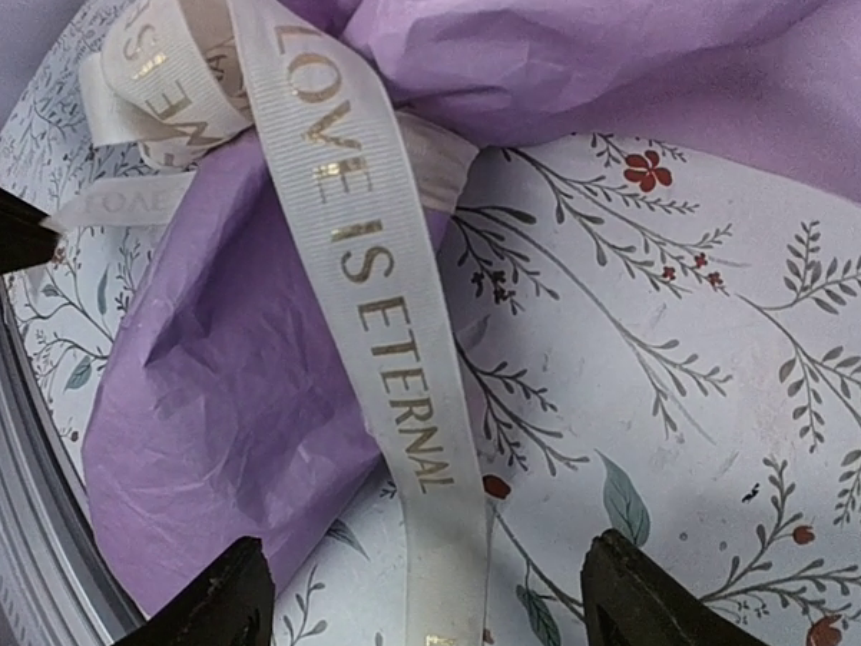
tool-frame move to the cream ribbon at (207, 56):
1.8 inches to the left; 3.9 inches up; 1.5 inches forward.
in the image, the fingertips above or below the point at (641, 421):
Below.
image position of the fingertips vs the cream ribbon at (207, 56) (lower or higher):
Lower.
